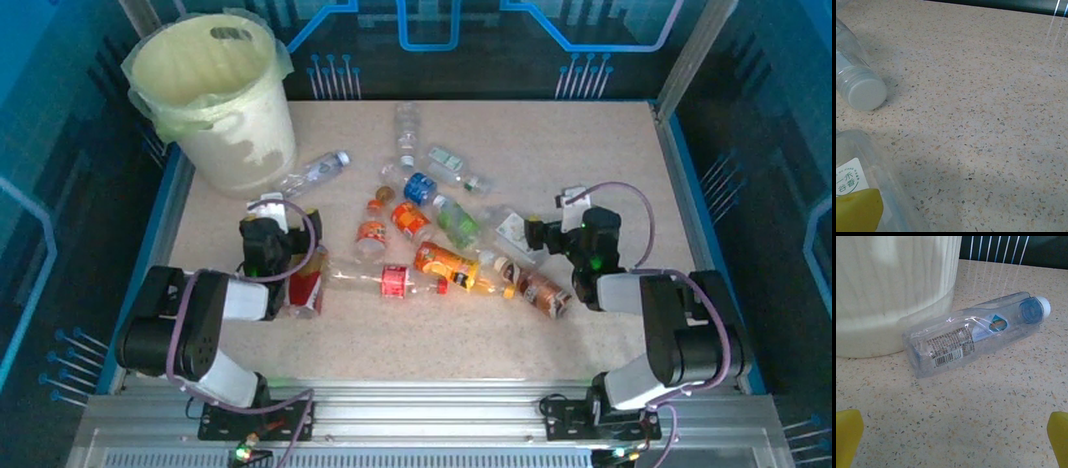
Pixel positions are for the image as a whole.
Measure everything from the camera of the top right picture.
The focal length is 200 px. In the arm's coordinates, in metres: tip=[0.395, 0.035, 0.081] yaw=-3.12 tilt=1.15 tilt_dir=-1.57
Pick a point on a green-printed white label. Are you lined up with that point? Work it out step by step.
Green-printed white label: pixel (848, 170)
Where the gripper would land if lowered straight down: (975, 231)
Error right in the picture ≈ -0.079 m
Error up in the picture ≈ 0.023 m
Picture right, in the arm's axes = (cos(yaw), sin(yaw)) = (cos(-3.12), sin(-3.12)) = (-1.000, -0.022)
Picture up, in the arm's axes = (-sin(yaw), cos(yaw)) = (0.022, -1.000)
Move = error right × picture right + error up × picture up = -0.079 × (-1.000, -0.022) + 0.023 × (0.022, -1.000) = (0.080, -0.021) m
Target = tip + move = (0.395, 0.035) + (0.080, -0.021) = (0.475, 0.014) m
Length of the move = √(0.080² + (-0.021)²) = 0.083 m
Lined up (within 0.02 m)? 0.083 ≥ 0.02, so no
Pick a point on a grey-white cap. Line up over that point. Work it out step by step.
Grey-white cap: pixel (848, 81)
Where the gripper would land if lowered straight down: (975, 231)
Error right in the picture ≈ -0.121 m
Error up in the picture ≈ 0.118 m
Picture right, in the arm's axes = (cos(yaw), sin(yaw)) = (cos(-3.12), sin(-3.12)) = (-1.000, -0.022)
Picture up, in the arm's axes = (-sin(yaw), cos(yaw)) = (0.022, -1.000)
Move = error right × picture right + error up × picture up = -0.121 × (-1.000, -0.022) + 0.118 × (0.022, -1.000) = (0.124, -0.115) m
Target = tip + move = (0.395, 0.035) + (0.124, -0.115) = (0.519, -0.080) m
Length of the move = √(0.124² + (-0.115)²) = 0.169 m
Already lined up (within 0.02 m)? 0.169 ≥ 0.02, so no
